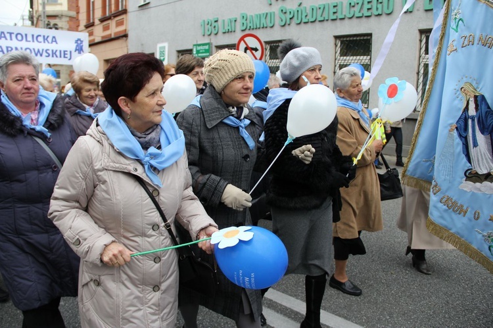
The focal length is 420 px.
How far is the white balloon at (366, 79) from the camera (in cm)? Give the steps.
Edges: (364, 71), (367, 89)
Real size: about 24.4 cm
Size in the image = sqrt((367 - 364)^2 + (89 - 71)^2) = 18 px
Depth = focal length * real size / size in the image = 420 * 24.4 / 18 = 569.3 cm
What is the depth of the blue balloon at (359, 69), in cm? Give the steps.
Edges: (349, 64), (363, 78)
Real size: about 26.7 cm
Size in the image = sqrt((363 - 349)^2 + (78 - 64)^2) = 20 px
Depth = focal length * real size / size in the image = 420 * 26.7 / 20 = 560.7 cm
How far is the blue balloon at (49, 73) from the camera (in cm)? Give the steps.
Edges: (42, 70), (57, 76)
Real size: about 32.4 cm
Size in the image = sqrt((57 - 42)^2 + (76 - 70)^2) = 16 px
Depth = focal length * real size / size in the image = 420 * 32.4 / 16 = 850.5 cm
